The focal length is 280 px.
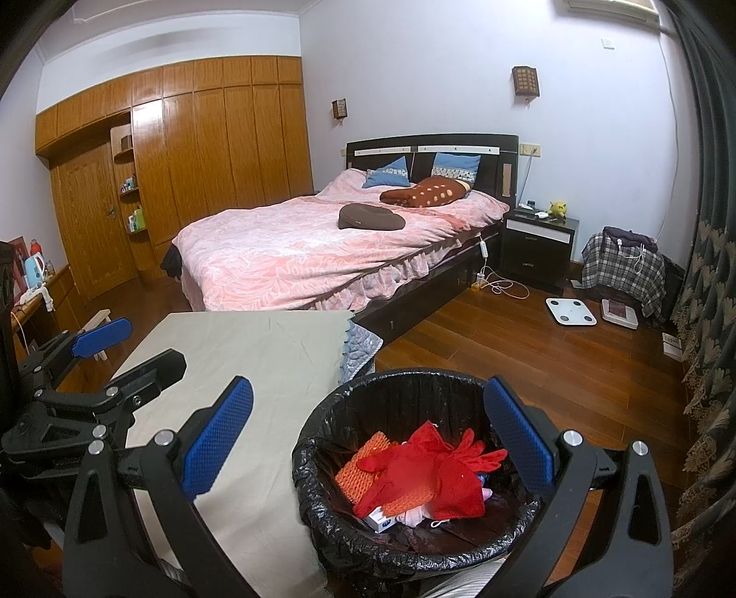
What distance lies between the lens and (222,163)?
8.844ft

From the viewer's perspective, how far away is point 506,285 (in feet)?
5.699

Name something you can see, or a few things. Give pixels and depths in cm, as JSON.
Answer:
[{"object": "bin", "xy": [414, 483], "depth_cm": 36.4}, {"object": "wooden floor", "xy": [529, 359], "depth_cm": 112.4}, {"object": "small white-and-blue box", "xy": [380, 522], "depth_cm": 33.1}]

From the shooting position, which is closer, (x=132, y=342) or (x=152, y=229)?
(x=132, y=342)

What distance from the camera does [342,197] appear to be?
229.0 cm

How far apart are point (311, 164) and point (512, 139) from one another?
274.1cm

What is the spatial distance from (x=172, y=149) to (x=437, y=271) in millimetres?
3043

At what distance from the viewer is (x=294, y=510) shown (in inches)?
10.41

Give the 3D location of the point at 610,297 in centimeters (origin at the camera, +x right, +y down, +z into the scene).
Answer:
(158.3, -2.8, 134.9)

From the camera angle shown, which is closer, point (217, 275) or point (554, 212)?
point (217, 275)

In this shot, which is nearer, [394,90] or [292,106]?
[394,90]

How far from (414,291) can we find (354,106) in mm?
2496

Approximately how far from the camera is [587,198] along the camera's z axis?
1.425 meters

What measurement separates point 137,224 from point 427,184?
306.2 cm

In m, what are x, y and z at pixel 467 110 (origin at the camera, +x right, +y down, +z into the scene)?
(0.798, -1.550, 1.803)

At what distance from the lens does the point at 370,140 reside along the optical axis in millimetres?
2617

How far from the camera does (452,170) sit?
1.933 m

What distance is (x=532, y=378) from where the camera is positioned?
1022mm
